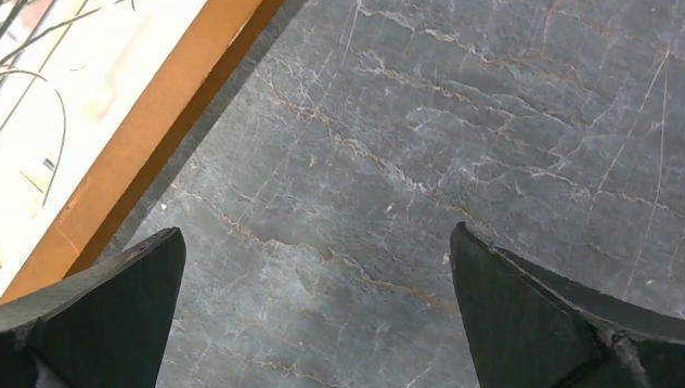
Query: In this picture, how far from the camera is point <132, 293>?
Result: 10.7 cm
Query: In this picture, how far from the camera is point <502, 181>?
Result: 20.2 cm
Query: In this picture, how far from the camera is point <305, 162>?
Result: 21.0 cm
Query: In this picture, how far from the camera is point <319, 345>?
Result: 21.8 cm
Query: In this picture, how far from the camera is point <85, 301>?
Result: 8.6 cm
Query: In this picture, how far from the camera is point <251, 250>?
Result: 21.7 cm
